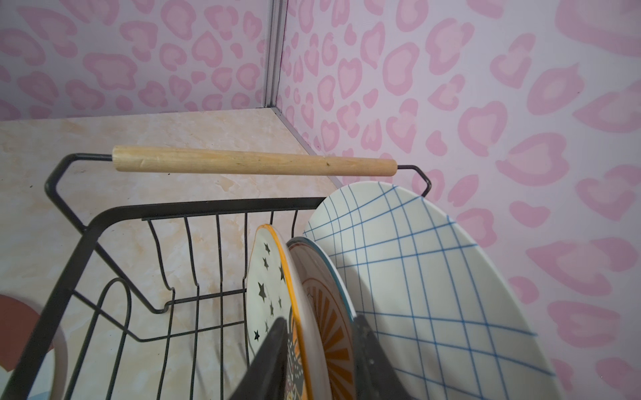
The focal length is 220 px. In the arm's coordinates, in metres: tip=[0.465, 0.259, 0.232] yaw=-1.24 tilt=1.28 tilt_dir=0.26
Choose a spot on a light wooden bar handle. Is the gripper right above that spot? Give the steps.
Light wooden bar handle: at (253, 164)
Going straight down, the gripper lands at: (314, 332)
Offset right in the picture ≈ -0.049 m
Offset up in the picture ≈ 0.124 m
Picture right, in the arm's axes = (cos(yaw), sin(yaw)) = (cos(-1.24), sin(-1.24)) = (0.325, -0.946)
Picture up, in the arm's axes = (-sin(yaw), cos(yaw)) = (0.946, 0.325)
Move = offset right · picture right + offset up · picture up = -0.049 · (0.325, -0.946) + 0.124 · (0.946, 0.325) = (0.101, 0.087) m
New position = tip + move = (0.465, 0.259) + (0.101, 0.087) = (0.566, 0.346) m
Distance to move = √(0.101² + 0.087²) = 0.133 m
Lined up (within 0.02 m)? 0.133 ≥ 0.02, so no
